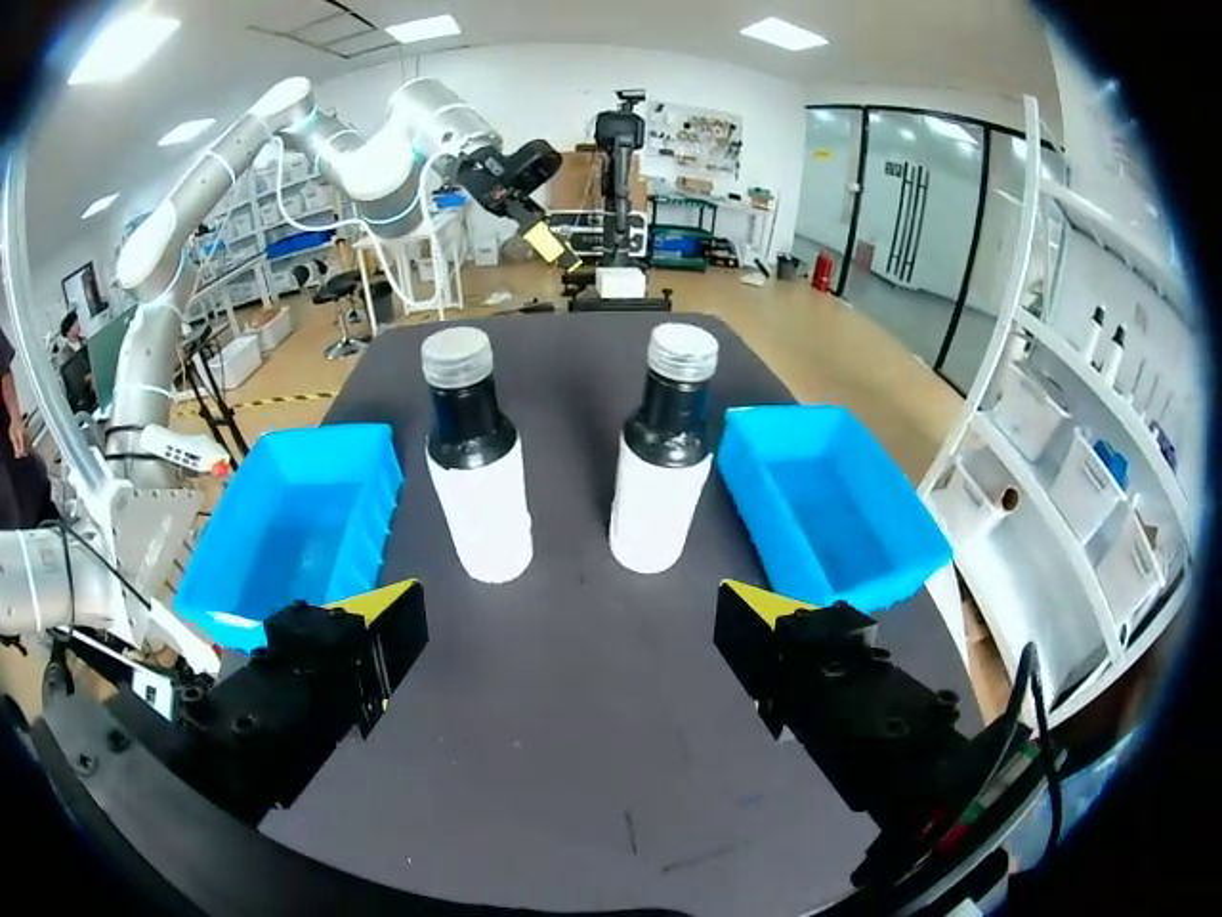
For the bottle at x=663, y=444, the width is 6 centimeters.
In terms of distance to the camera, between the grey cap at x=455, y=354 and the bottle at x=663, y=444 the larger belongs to the bottle.
